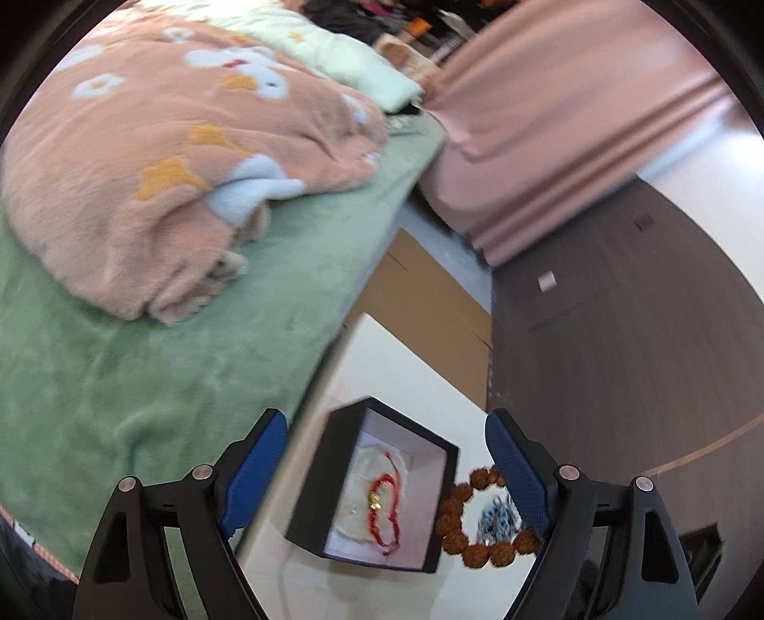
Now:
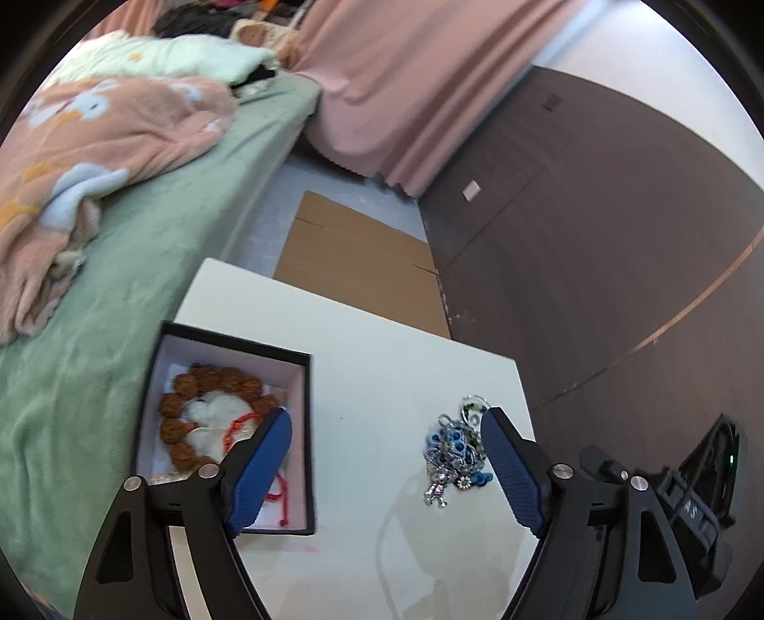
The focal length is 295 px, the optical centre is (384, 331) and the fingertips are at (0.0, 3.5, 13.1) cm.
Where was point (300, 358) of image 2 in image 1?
[447, 446]
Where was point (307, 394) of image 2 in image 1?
[448, 475]
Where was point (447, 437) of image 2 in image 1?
[499, 514]
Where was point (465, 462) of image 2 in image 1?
[502, 534]
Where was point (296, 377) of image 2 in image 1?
[436, 456]
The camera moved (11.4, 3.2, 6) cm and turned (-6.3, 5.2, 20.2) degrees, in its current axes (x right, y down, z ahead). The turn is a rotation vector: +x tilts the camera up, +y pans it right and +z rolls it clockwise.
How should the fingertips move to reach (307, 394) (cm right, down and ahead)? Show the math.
In image 1: (448, 475)
Lens distortion: too large to triangulate
Depth ≈ 17.2 cm
Right of the camera ≈ -4.7 cm
Down from the camera ≈ 3.8 cm
Offset = (right, down, depth) - fingertips = (-4.7, 3.8, 17.2) - (0.0, 3.5, 13.1) = (-4.7, 0.3, 4.1) cm
Between the fingers? no
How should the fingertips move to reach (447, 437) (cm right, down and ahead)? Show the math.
In image 1: (499, 514)
Lens distortion: too large to triangulate
Depth ≈ 25.7 cm
Right of the camera ≈ 5.9 cm
Down from the camera ≈ 9.8 cm
Offset = (right, down, depth) - fingertips = (5.9, 9.8, 25.7) - (0.0, 3.5, 13.1) = (5.9, 6.3, 12.6) cm
Between the fingers? no
